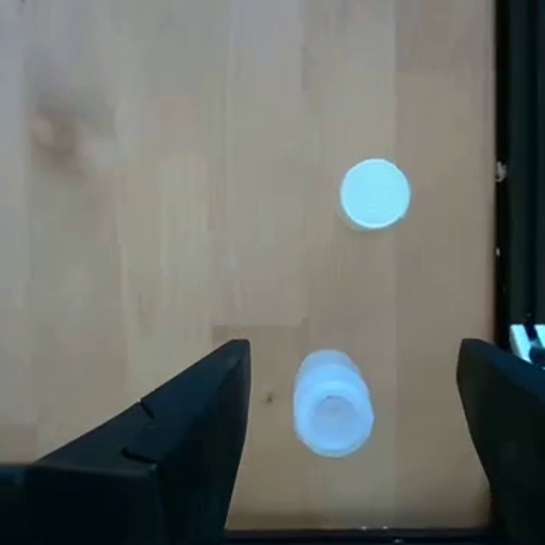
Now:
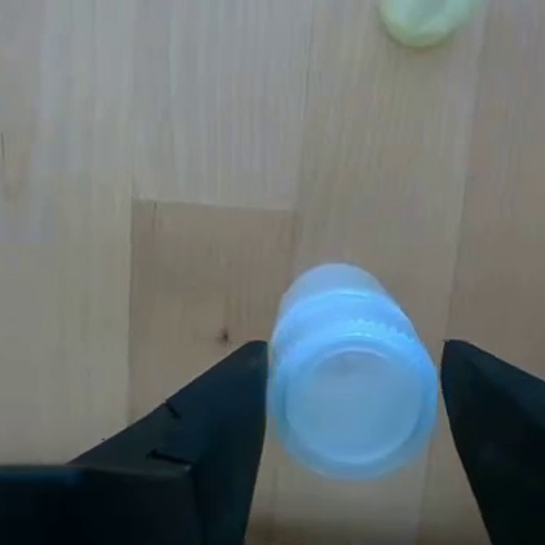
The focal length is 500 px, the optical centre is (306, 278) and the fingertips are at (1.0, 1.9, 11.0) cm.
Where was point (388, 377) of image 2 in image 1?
[352, 411]
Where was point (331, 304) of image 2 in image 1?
[322, 372]
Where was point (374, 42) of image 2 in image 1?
[338, 232]
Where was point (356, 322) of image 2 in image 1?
[334, 386]
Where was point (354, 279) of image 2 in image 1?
[335, 358]
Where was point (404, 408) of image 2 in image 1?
[358, 426]
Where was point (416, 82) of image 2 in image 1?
[362, 250]
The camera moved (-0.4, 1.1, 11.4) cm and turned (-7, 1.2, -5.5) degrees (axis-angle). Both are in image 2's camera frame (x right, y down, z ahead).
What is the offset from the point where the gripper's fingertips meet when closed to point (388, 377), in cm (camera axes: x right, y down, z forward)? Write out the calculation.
Same point in image 1: (352, 411)
Lens distortion: small
With the camera's turn undone = (352, 411) rotated by (7, -1.2, 5.5) degrees = (331, 350)
Shift in x = 331 - 388 = -57 px
Pixels from centre = 331 - 306 = 25 px
Depth = (focal length * move right - pixels from centre * move ahead) / shift = (500 * (-0.4) - 25 * 11.4) / (-57) = (-200 - 285) / (-57) = -485 / (-57) = 8.5 cm
Right of the camera = (x - centre x) * depth / focal length = (388 - 306) * 8.5 / 500 = 1.4 cm
Down from the camera = (y - centre y) * depth / focal length = (377 - 278) * 8.5 / 500 = 1.7 cm
Offset = (right, down, depth) - fingertips = (1.4, 1.7, 8.5) - (1.0, 1.9, 11.0) = (0.4, -0.2, -2.5) cm
Between the fingers? maybe
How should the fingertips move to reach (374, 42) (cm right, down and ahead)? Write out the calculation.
Same point in image 1: (338, 232)
Lens distortion: small
With the camera's turn undone = (338, 232) rotated by (7, -1.2, 5.5) degrees = (335, 172)
Shift in y = 172 - 42 = 130 px
Pixels from centre = 172 - 278 = -106 px
Depth = (focal length * move down - pixels from centre * move ahead) / shift = (500 * 1.1 - (-106) * 11.4) / 130 = (550 - (-1208.4)) / 130 = 1758.4 / 130 = 13.5 cm
Right of the camera = (x - centre x) * depth / focal length = (374 - 306) * 13.5 / 500 = 1.8 cm
Down from the camera = (y - centre y) * depth / focal length = (42 - 278) * 13.5 / 500 = -6.4 cm
Offset = (right, down, depth) - fingertips = (1.8, -6.4, 13.5) - (1.0, 1.9, 11.0) = (0.8, -8.3, 2.5) cm
Between the fingers? no
